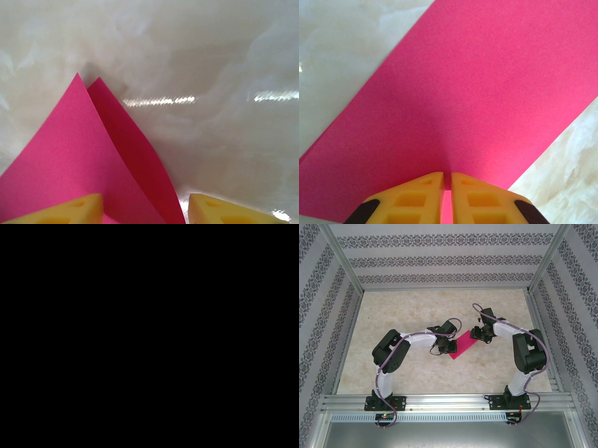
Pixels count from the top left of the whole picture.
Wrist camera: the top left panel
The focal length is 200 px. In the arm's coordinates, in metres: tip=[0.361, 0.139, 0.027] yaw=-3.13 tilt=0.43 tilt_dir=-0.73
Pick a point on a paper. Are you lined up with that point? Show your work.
Paper: pixel (83, 155)
Going straight down, the gripper lands at: (153, 191)
Gap right in the picture ~ -0.039 m
Gap up in the picture ~ 0.016 m
Picture right, in the arm's axes = (cos(yaw), sin(yaw)) = (cos(-3.13), sin(-3.13)) = (-1.000, -0.012)
Picture up, in the arm's axes = (-sin(yaw), cos(yaw)) = (0.012, -1.000)
Move = gap right * picture right + gap up * picture up = -0.039 * (-1.000, -0.012) + 0.016 * (0.012, -1.000) = (0.039, -0.016) m
Target = tip + move = (0.361, 0.139) + (0.039, -0.016) = (0.400, 0.123) m
Length of the move = sqrt(0.039**2 + (-0.016)**2) = 0.042 m
Lined up (within 0.02 m)? 0.042 >= 0.02, so no
